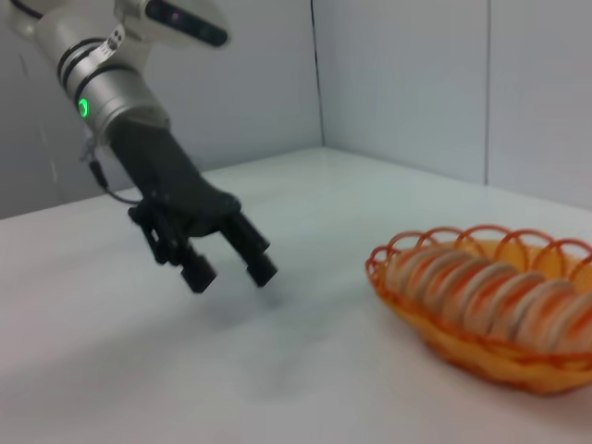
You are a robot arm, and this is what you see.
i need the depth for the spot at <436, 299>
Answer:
About 0.348 m
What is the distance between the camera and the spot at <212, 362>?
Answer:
About 0.395 m
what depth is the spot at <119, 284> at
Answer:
About 0.540 m
